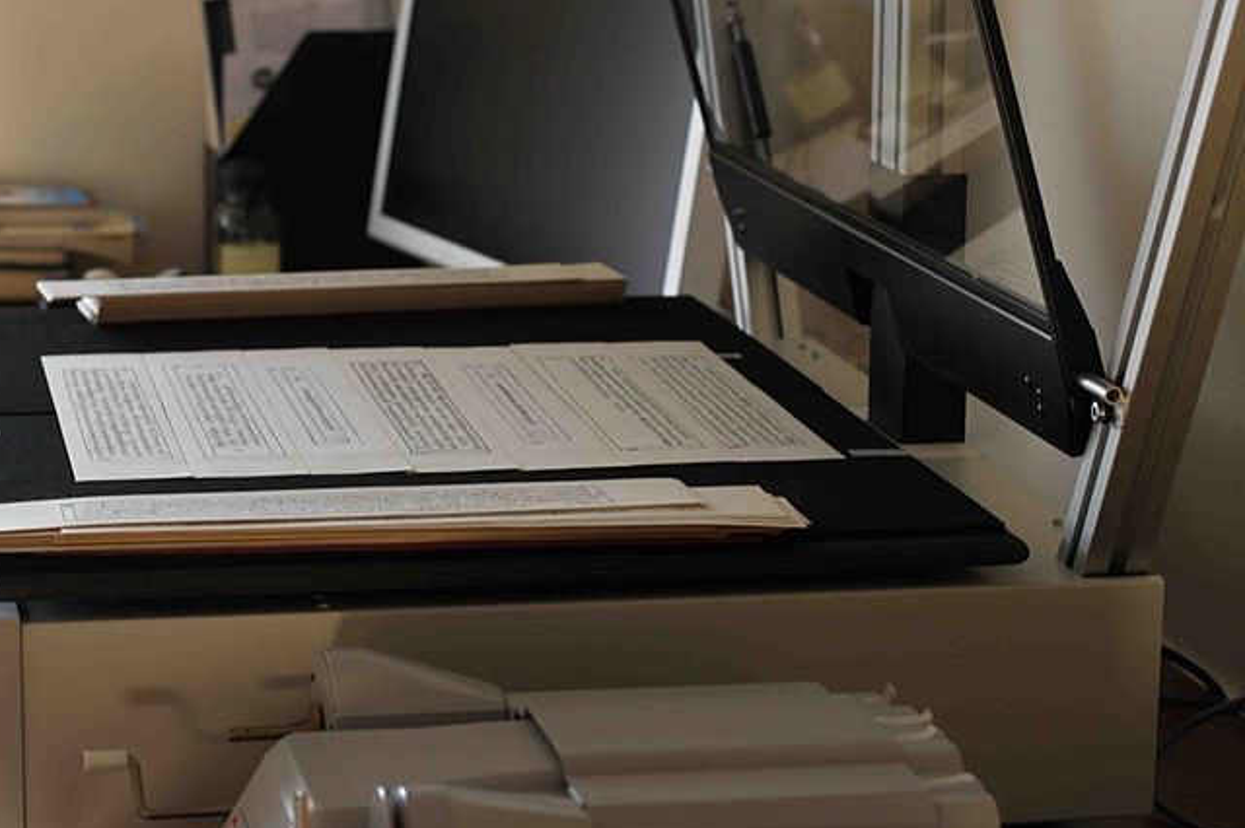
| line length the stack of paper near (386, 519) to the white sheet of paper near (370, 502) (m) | 0.04 |
